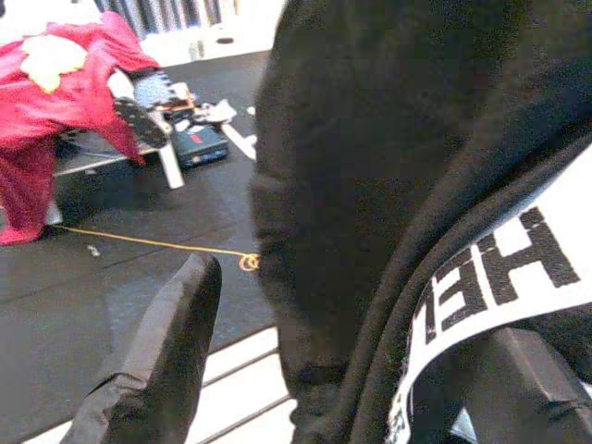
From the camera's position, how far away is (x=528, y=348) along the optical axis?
0.226ft

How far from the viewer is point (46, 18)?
1339 millimetres

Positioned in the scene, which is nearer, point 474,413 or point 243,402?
point 474,413

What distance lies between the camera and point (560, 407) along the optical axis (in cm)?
6.2

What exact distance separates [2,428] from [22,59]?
1033 millimetres

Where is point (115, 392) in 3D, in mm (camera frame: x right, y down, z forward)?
(-31, 29, 62)

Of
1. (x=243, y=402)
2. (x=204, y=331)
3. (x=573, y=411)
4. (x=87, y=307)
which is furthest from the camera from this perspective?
(x=87, y=307)

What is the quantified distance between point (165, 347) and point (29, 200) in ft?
4.363

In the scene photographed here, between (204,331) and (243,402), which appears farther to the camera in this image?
(243,402)

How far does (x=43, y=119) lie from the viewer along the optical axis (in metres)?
1.033

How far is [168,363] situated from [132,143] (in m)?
1.183

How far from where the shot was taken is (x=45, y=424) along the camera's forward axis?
82.1 cm

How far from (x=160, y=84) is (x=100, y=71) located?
18.1 cm

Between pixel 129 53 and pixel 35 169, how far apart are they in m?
0.496

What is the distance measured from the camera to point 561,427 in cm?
6.3

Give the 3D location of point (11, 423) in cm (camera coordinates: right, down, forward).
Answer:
(-63.5, 44.4, 82.2)

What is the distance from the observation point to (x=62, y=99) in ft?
3.564

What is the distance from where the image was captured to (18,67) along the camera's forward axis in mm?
1121

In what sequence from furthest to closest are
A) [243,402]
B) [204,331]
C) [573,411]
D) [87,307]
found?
[87,307] > [243,402] > [204,331] > [573,411]

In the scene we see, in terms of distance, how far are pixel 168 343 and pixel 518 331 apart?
6.7 cm

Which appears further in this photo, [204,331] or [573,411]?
[204,331]

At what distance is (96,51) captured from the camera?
115.7 centimetres

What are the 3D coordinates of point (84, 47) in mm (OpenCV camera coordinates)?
(-731, -587, 1258)
